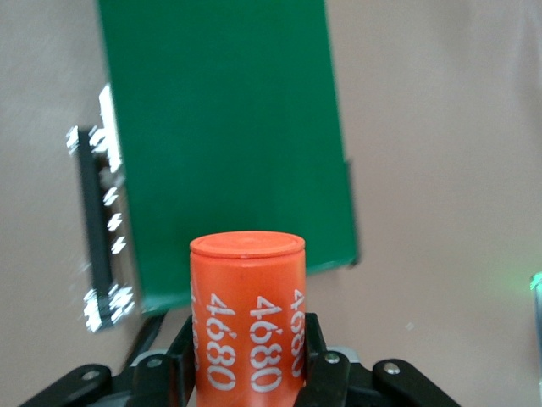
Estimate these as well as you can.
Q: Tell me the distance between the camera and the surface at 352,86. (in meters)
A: 0.327
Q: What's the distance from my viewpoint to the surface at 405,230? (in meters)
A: 0.349
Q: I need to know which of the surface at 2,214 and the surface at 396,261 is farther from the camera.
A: surface at 396,261
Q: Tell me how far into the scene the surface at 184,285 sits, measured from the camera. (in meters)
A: 0.200
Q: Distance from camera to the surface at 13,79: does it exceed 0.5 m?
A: nope
